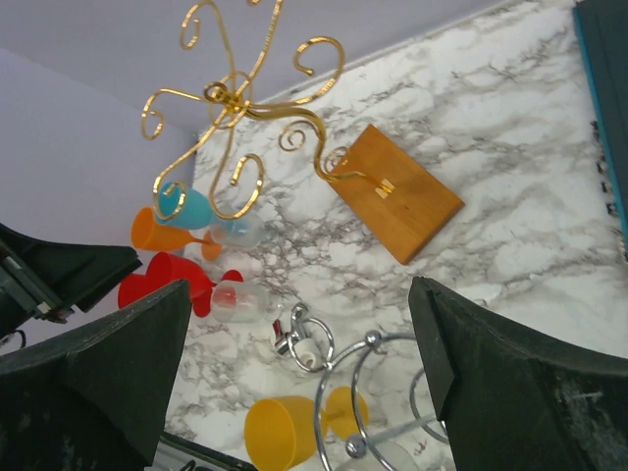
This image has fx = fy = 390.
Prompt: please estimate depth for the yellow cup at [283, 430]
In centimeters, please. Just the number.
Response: 45.7

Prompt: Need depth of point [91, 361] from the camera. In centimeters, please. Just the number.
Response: 8.4

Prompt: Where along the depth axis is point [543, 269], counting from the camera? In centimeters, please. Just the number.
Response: 45.5

